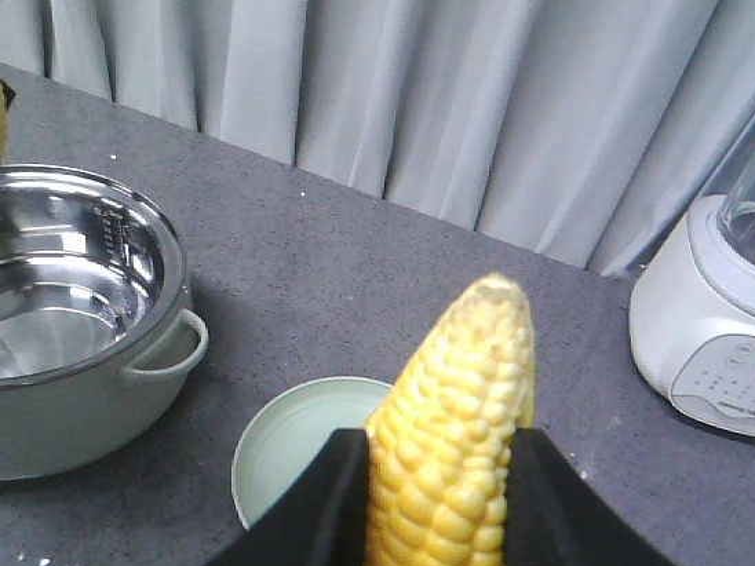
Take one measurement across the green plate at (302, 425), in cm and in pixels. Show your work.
Physical size ≈ 15.1 cm
Edges: (232, 489), (356, 377)
Size in pixels = sqrt((356 - 232)^2 + (489 - 377)^2) = 167 px
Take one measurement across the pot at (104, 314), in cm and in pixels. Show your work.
Physical size ≈ 23.3 cm
Edges: (104, 178), (104, 455)
Size in pixels = 455 - 178 = 277 px
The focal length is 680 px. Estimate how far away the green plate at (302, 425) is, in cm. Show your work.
Depth = focal length * physical size / size in pixels = 680 * 15.1 / 167 = 61.5 cm
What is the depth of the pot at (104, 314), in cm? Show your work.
Depth = focal length * physical size / size in pixels = 680 * 23.3 / 277 = 57.2 cm
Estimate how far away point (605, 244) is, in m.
0.850
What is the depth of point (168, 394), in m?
0.552
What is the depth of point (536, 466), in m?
0.101
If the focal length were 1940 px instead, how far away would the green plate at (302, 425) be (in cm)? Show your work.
Depth = focal length * physical size / size in pixels = 1940 * 15.1 / 167 = 175.4 cm
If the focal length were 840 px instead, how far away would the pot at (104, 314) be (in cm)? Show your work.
Depth = focal length * physical size / size in pixels = 840 * 23.3 / 277 = 70.7 cm
